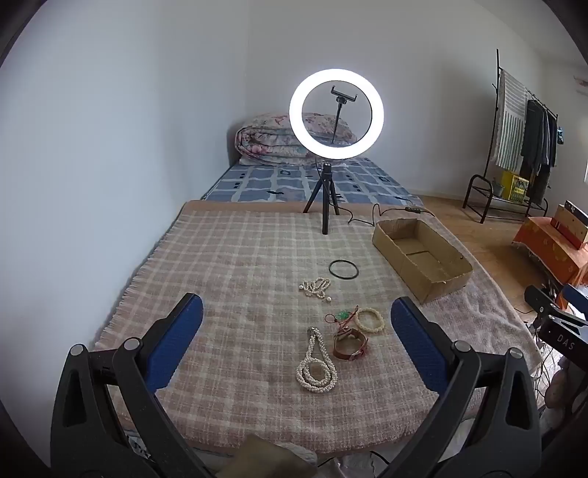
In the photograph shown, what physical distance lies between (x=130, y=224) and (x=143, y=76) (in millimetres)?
379

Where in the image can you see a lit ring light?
[336,114]

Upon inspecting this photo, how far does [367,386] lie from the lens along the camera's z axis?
0.273 m

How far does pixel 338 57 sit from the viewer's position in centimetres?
136.8

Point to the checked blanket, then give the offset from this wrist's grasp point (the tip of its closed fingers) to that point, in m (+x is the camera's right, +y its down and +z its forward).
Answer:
(235, 279), offset (-0.127, 0.068, 0.337)

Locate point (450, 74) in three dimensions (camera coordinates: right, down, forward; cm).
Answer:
(141.6, -143.4, 131.7)

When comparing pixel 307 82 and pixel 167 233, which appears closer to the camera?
pixel 307 82

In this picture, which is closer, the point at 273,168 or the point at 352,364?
the point at 352,364

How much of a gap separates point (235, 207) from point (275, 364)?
568mm

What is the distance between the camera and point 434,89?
1.425 meters

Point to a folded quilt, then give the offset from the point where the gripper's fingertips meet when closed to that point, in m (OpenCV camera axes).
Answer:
(272,142), offset (-0.133, -0.569, 1.143)

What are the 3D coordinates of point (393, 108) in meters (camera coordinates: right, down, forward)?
(0.821, -1.034, 1.566)

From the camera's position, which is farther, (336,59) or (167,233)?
(336,59)

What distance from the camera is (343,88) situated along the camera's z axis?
519 millimetres

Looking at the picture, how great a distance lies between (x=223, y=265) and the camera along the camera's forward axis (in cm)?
50.7

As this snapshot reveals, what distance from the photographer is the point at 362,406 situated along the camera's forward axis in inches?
9.63

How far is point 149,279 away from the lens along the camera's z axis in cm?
43.3

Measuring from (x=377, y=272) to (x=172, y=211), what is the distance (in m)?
0.637

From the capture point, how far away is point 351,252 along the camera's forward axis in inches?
22.48

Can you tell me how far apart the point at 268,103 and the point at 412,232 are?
4.887 feet
